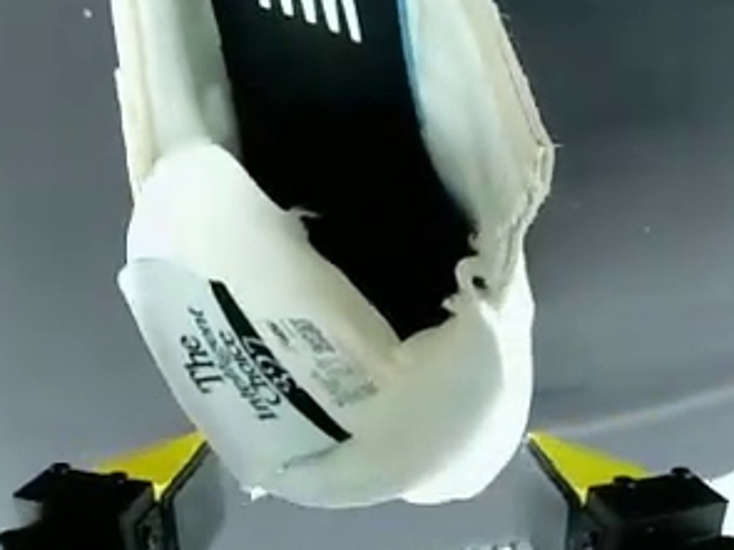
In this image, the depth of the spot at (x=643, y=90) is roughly 184mm.
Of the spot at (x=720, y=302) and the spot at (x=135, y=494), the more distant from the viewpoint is the spot at (x=720, y=302).
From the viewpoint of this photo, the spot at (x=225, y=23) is 143mm away.
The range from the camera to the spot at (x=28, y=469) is 288mm.
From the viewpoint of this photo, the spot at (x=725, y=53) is 174mm away.
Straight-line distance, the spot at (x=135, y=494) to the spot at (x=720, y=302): 271mm.
